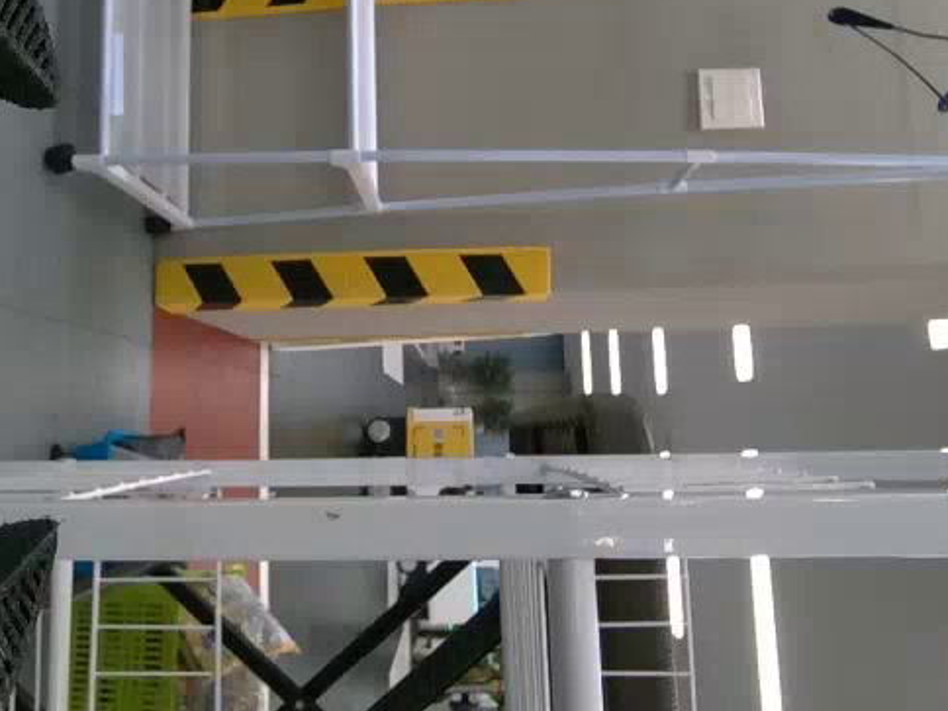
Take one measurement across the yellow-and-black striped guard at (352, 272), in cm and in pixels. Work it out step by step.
Actual size ≈ 10.7 cm
Edges: (352, 254), (354, 306)
Size in pixels = √((354 - 352)² + (306 - 254)²) = 52 px
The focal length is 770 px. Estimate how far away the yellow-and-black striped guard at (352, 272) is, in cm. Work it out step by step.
Distance = focal length × actual size / size in pixels = 770 × 10.7 / 52 = 158.4 cm
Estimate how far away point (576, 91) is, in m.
1.529
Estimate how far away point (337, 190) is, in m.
1.564
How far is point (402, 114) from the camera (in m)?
1.578
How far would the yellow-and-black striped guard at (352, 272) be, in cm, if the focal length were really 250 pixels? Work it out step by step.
Distance = focal length × actual size / size in pixels = 250 × 10.7 / 52 = 51.4 cm
